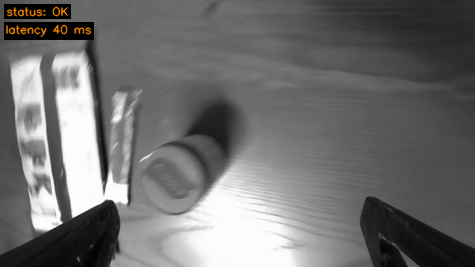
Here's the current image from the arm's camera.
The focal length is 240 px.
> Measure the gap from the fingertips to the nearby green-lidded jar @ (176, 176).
13.0 centimeters
